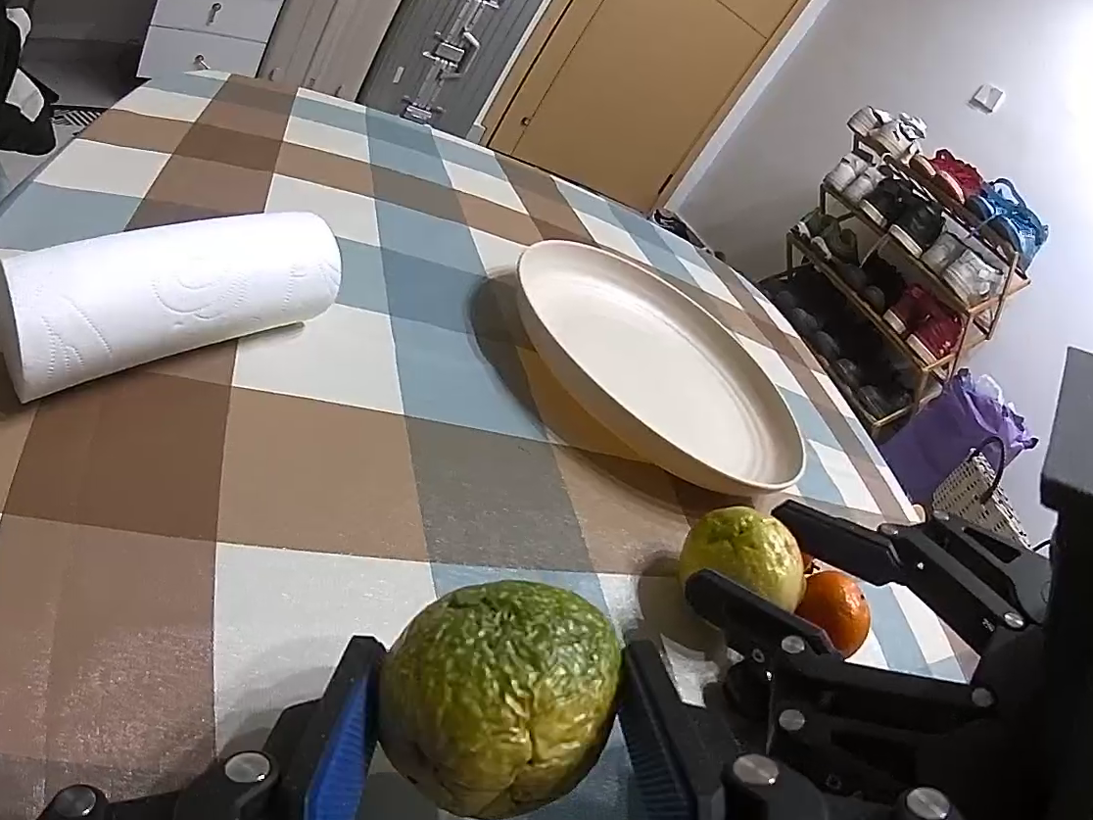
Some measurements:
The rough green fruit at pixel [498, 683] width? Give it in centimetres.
4.2 centimetres.
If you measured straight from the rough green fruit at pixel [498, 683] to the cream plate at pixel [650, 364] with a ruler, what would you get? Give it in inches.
11.0 inches.
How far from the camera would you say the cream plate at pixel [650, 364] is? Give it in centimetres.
33.9 centimetres.
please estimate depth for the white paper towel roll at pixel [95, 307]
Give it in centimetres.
13.6 centimetres.
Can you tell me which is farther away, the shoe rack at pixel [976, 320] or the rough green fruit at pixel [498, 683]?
The shoe rack.
